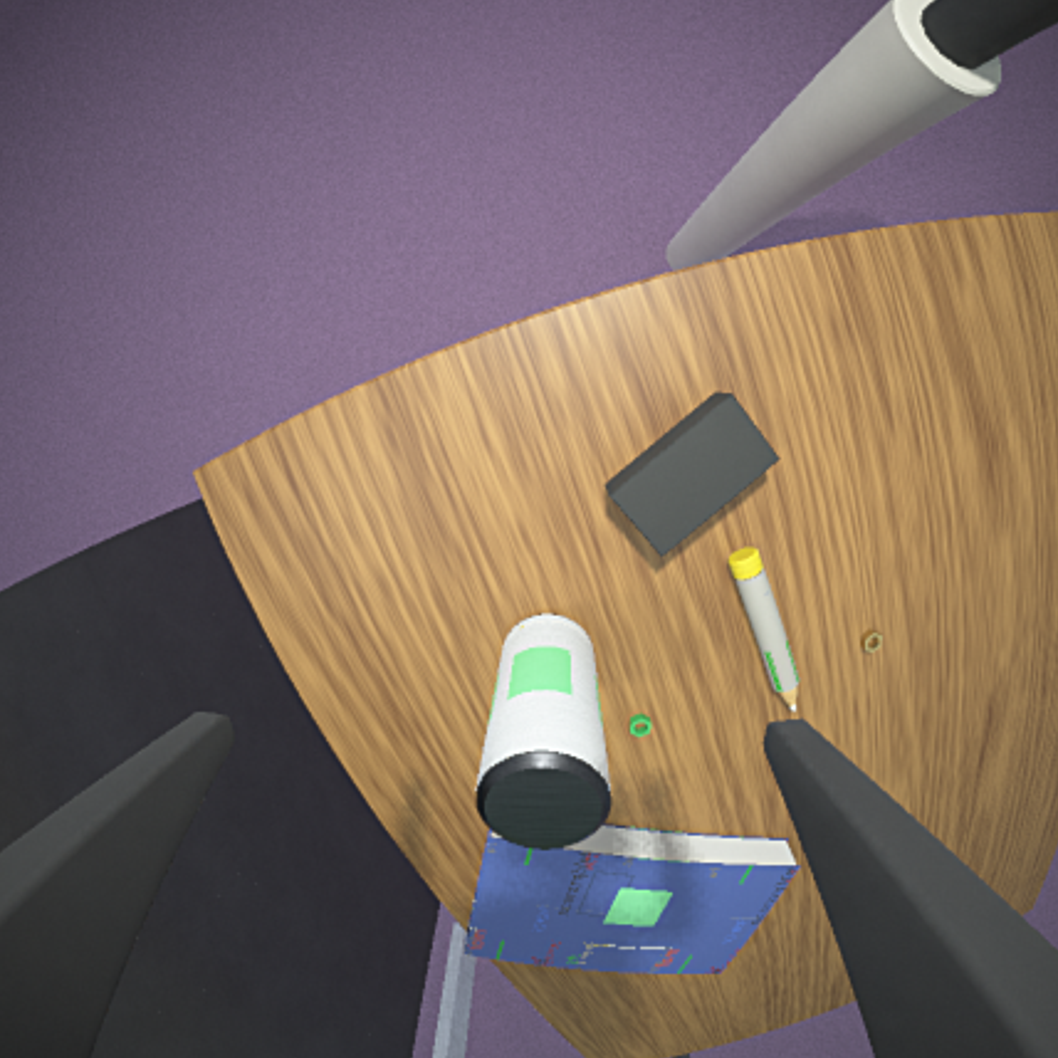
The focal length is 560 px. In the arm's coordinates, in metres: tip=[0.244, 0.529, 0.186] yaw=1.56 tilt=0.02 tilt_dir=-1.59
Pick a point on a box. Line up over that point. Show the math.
Box: at (690, 470)
Where the gripper would land: (537, 482)
Gap right in the picture ≈ 0.075 m
Gap up in the picture ≈ 0.012 m
Picture right, in the arm's axes = (cos(yaw), sin(yaw)) = (cos(1.56), sin(1.56)) = (0.011, 1.000)
Picture up, in the arm's axes = (-sin(yaw), cos(yaw)) = (-1.000, 0.011)
Move = gap right * picture right + gap up * picture up = 0.075 * (0.011, 1.000) + 0.012 * (-1.000, 0.011) = (-0.011, 0.075) m
New position = tip + move = (0.244, 0.529) + (-0.011, 0.075) = (0.233, 0.604) m
Distance to move = sqrt((-0.011)^2 + 0.075^2) = 0.076 m
Already lined up (within 0.02 m)? 0.076 >= 0.02, so no
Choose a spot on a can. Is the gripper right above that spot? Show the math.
Can: at (545, 740)
Where the gripper would land: (537, 482)
Gap right in the picture ≈ 0.006 m
Gap up in the picture ≈ -0.074 m
Picture right, in the arm's axes = (cos(yaw), sin(yaw)) = (cos(1.56), sin(1.56)) = (0.011, 1.000)
Picture up, in the arm's axes = (-sin(yaw), cos(yaw)) = (-1.000, 0.011)
Move = gap right * picture right + gap up * picture up = 0.006 * (0.011, 1.000) + (-0.074) * (-1.000, 0.011) = (0.074, 0.005) m
New position = tip + move = (0.244, 0.529) + (0.074, 0.005) = (0.318, 0.534) m
Distance to move = sqrt(0.074^2 + 0.005^2) = 0.074 m
Lined up (within 0.02 m)? 0.074 >= 0.02, so no
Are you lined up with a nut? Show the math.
Nut: at (639, 730)
Where the gripper would land: (537, 482)
Gap right in the picture ≈ 0.062 m
Gap up in the picture ≈ -0.155 m
Picture right, in the arm's axes = (cos(yaw), sin(yaw)) = (cos(1.56), sin(1.56)) = (0.011, 1.000)
Picture up, in the arm's axes = (-sin(yaw), cos(yaw)) = (-1.000, 0.011)
Move = gap right * picture right + gap up * picture up = 0.062 * (0.011, 1.000) + (-0.155) * (-1.000, 0.011) = (0.156, 0.060) m
New position = tip + move = (0.244, 0.529) + (0.156, 0.060) = (0.400, 0.589) m
Distance to move = sqrt(0.156^2 + 0.060^2) = 0.167 m
Lined up (within 0.02 m)? 0.167 >= 0.02, so no
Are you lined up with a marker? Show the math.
Marker: at (765, 621)
Where the gripper would land: (537, 482)
Gap right in the picture ≈ 0.129 m
Gap up in the picture ≈ -0.075 m
Picture right, in the arm's axes = (cos(yaw), sin(yaw)) = (cos(1.56), sin(1.56)) = (0.011, 1.000)
Picture up, in the arm's axes = (-sin(yaw), cos(yaw)) = (-1.000, 0.011)
Move = gap right * picture right + gap up * picture up = 0.129 * (0.011, 1.000) + (-0.075) * (-1.000, 0.011) = (0.076, 0.128) m
New position = tip + move = (0.244, 0.529) + (0.076, 0.128) = (0.320, 0.657) m
Distance to move = sqrt(0.076^2 + 0.128^2) = 0.149 m
Lined up (within 0.02 m)? 0.149 >= 0.02, so no
